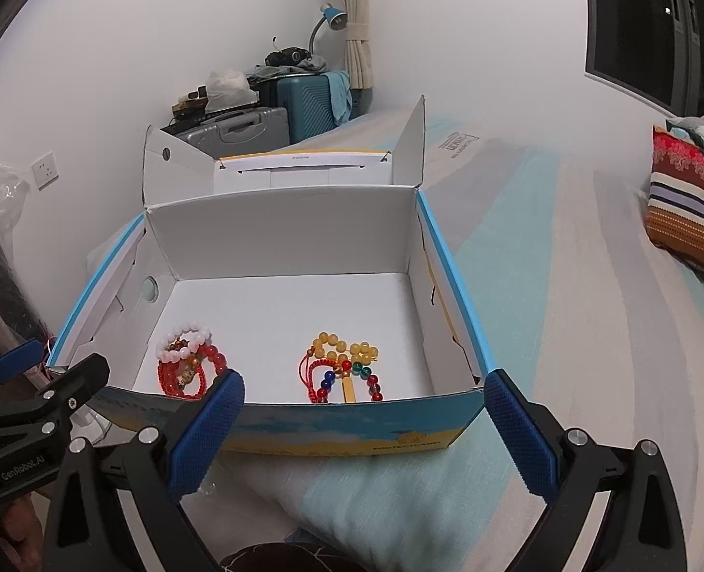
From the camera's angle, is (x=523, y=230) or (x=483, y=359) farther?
(x=523, y=230)

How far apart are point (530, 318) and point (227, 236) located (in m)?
0.384

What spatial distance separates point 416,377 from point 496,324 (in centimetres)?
12.1

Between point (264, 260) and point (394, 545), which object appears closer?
point (394, 545)

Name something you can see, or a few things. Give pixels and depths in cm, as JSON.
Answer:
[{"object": "bed", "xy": [553, 276], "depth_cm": 38.7}]

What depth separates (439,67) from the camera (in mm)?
1004

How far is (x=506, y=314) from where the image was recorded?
0.325 m

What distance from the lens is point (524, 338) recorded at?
295mm

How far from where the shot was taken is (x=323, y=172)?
0.520 metres

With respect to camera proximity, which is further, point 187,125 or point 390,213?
point 187,125

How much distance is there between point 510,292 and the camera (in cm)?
35.5

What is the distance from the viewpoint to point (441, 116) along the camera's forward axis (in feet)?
3.735

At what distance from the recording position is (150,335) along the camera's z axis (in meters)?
0.308

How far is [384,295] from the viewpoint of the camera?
35.1cm

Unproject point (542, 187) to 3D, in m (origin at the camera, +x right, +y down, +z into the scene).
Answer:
(0.548, -0.289, 0.700)

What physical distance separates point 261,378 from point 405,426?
0.161m

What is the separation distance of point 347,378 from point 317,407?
0.134 m

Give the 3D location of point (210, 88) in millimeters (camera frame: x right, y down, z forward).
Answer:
(-494, -673, 767)
